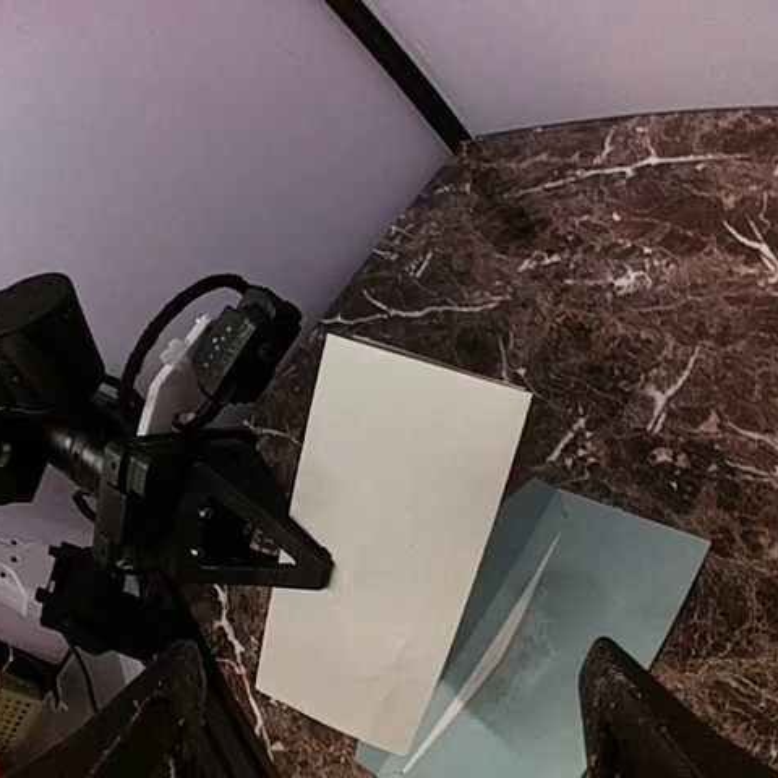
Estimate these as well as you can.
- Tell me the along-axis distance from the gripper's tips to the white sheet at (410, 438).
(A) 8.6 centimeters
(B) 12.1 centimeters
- (B)
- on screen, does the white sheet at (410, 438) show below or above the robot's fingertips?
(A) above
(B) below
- (A)
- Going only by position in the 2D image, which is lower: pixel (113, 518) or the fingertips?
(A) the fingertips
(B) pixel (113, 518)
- (A)
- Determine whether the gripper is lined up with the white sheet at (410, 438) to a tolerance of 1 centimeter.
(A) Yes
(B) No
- (B)
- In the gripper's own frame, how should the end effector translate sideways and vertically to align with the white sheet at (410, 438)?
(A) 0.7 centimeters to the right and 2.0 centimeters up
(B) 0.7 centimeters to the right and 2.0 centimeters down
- (B)
